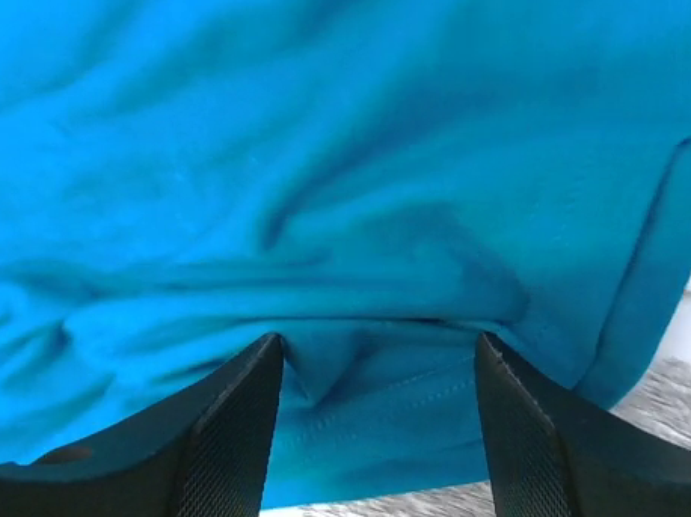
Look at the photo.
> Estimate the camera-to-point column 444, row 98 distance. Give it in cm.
13.5
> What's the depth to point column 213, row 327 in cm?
16.5
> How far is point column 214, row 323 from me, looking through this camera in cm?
16.4
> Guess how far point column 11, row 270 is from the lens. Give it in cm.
18.2
